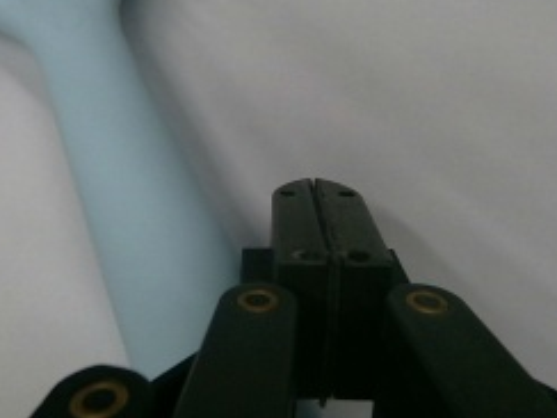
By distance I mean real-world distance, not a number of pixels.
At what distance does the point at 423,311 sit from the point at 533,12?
109mm

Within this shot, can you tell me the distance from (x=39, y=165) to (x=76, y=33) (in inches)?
1.29

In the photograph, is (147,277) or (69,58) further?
(69,58)

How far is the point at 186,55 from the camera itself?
127mm

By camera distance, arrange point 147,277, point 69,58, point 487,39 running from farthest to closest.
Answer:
point 487,39, point 69,58, point 147,277

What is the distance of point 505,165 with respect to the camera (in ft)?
0.413

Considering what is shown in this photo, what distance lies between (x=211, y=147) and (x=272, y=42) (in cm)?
3.4

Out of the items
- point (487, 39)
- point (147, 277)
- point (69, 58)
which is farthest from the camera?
point (487, 39)

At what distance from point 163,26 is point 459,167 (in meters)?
0.085

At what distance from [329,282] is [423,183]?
59 mm

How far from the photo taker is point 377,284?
7.4 cm

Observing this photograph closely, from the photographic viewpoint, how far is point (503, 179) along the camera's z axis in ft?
0.410

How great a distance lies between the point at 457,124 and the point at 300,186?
46 millimetres

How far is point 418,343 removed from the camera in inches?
2.44

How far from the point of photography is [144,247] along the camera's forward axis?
85mm

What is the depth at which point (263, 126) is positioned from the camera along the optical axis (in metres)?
0.124

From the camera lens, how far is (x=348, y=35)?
132mm

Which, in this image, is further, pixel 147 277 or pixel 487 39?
pixel 487 39

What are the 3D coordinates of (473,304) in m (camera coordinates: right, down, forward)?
(0.045, 0.022, 0.118)

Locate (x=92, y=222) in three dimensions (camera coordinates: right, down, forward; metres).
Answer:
(-0.036, 0.003, 0.094)

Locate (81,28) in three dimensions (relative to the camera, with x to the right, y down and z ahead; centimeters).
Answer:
(-4.7, -4.3, 11.4)

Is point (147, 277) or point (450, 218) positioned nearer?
point (147, 277)

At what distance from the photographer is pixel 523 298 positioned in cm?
11.9
